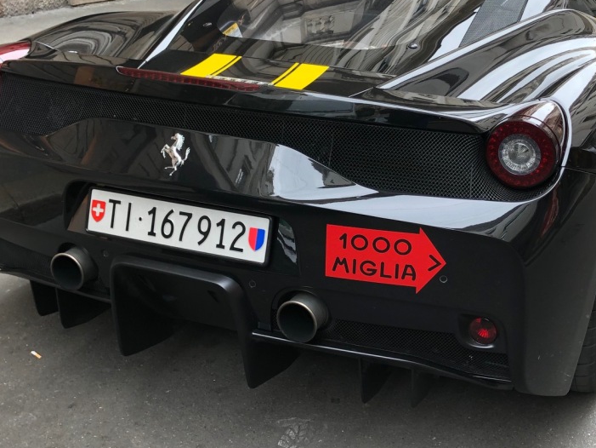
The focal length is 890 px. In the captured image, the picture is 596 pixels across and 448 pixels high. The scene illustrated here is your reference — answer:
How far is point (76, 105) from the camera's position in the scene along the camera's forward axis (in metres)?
2.52

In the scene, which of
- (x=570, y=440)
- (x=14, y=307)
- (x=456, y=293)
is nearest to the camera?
(x=456, y=293)

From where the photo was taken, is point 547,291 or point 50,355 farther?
point 50,355

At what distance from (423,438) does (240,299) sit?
2.35ft

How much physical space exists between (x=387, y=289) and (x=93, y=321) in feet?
4.56

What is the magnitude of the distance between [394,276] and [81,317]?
1.17 metres

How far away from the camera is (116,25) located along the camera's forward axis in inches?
124

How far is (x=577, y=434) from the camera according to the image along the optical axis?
2625 mm

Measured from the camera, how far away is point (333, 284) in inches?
88.9

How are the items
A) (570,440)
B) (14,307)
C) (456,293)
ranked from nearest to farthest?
(456,293)
(570,440)
(14,307)

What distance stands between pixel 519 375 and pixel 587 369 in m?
0.46

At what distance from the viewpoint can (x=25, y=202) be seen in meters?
2.62

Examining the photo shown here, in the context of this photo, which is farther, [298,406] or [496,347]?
[298,406]

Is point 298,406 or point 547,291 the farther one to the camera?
point 298,406

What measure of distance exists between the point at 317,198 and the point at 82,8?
742 cm

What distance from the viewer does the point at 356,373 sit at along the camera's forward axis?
2918 millimetres

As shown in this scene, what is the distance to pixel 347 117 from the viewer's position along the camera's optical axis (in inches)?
86.1

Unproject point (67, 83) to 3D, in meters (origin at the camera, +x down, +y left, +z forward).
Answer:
(-0.40, 0.65, 2.53)

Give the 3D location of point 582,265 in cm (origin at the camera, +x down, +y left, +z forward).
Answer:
(11, -74, 228)

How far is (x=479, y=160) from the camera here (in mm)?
2126

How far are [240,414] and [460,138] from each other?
111 cm

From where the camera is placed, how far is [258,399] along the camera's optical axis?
279 cm

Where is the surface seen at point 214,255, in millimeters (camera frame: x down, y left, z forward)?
(80, 213, 2329)
